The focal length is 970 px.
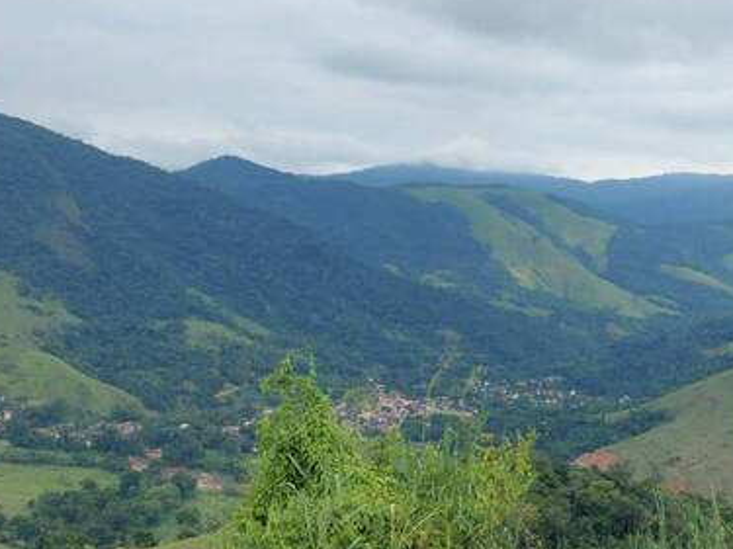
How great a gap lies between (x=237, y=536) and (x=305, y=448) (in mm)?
870

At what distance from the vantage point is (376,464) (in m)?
6.87

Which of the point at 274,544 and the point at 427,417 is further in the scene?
the point at 427,417

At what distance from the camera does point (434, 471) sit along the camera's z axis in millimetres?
6514

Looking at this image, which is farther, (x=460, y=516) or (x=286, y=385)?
(x=286, y=385)

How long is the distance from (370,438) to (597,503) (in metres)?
26.7

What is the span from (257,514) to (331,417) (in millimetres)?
880

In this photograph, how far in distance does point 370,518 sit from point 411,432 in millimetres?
1698

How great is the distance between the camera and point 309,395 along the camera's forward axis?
23.4 feet

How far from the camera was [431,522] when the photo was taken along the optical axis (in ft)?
20.1

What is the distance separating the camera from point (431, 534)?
19.8ft

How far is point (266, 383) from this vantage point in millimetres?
7033

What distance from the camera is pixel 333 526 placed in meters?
5.88

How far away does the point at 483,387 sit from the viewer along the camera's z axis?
794cm

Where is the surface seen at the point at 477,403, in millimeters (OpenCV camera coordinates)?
(822, 961, 7190)

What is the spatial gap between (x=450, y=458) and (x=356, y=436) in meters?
0.95

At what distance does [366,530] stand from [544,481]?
3237cm

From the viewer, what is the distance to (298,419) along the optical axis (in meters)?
7.12

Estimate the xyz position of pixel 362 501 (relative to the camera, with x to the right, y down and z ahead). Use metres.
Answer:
(-0.03, 1.42, 6.03)

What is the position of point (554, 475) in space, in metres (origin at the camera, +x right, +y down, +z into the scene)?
(7.60, 8.20, 39.46)

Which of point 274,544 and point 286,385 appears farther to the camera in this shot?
point 286,385
